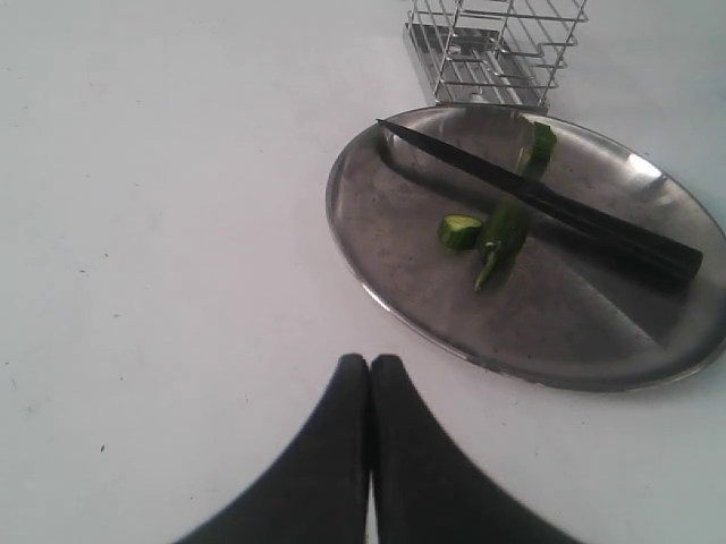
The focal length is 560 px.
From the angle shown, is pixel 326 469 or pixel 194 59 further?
pixel 194 59

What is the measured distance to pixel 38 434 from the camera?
0.23 meters

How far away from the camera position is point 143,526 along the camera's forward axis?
0.21 meters

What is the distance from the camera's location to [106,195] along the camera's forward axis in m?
0.34

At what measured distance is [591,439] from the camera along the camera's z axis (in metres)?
0.26

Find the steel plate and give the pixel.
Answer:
[566,339]

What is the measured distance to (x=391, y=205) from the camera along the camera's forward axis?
0.36 m

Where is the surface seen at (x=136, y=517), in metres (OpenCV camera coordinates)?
(-0.085, 0.102, 0.213)

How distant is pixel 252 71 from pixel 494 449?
14.56 inches

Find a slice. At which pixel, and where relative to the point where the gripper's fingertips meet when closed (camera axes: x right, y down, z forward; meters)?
(458, 231), offset (0.058, -0.041, 0.222)

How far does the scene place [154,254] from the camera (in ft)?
1.02

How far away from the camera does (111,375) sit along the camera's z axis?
25.3 cm

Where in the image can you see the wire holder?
(494, 47)

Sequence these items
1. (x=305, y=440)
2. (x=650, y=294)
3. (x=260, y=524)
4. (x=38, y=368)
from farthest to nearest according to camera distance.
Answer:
(x=650, y=294)
(x=38, y=368)
(x=305, y=440)
(x=260, y=524)

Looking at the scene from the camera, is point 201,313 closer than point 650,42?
Yes

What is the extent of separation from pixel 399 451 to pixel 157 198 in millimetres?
303

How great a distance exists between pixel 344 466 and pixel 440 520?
17 mm

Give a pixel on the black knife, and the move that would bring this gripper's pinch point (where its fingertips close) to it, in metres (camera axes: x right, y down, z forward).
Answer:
(543,202), offset (0.113, -0.060, 0.233)

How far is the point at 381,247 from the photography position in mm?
332

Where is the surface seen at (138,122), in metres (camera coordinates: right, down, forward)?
(-0.160, -0.089, 0.404)

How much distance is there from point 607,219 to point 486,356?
5.11 inches
